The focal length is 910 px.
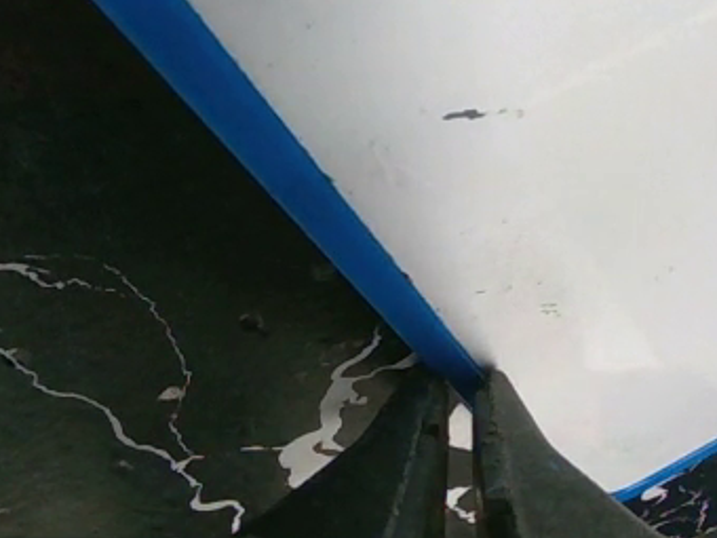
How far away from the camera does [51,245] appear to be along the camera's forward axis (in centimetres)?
9.9

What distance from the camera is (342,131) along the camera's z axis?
0.321 ft

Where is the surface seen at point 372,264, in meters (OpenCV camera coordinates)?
(0.002, -0.001, 0.115)

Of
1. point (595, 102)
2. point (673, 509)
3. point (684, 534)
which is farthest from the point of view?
point (684, 534)

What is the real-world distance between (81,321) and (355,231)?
0.109ft

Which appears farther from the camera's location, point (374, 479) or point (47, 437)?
point (47, 437)

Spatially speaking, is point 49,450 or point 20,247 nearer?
point 20,247

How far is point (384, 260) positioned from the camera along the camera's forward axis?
116 mm

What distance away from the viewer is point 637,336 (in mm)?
156

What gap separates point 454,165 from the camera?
0.107m

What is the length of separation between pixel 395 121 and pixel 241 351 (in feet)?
0.140

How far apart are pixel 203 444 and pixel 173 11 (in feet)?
0.252

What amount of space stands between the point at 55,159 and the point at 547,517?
57 mm

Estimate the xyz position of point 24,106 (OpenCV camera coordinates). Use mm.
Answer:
(-29, -14, 85)

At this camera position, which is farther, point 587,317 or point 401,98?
point 587,317

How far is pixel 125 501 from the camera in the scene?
0.146 metres

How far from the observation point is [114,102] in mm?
88

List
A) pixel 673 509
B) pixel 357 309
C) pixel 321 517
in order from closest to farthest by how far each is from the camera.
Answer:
pixel 321 517 < pixel 357 309 < pixel 673 509

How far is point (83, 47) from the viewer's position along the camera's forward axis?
8.2cm

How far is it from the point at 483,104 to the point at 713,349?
9.5 centimetres

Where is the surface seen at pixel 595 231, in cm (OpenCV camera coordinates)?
(3.4, -0.5, 12.7)

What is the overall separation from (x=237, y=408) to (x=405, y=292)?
0.106ft

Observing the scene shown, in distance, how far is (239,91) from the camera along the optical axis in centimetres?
8.9
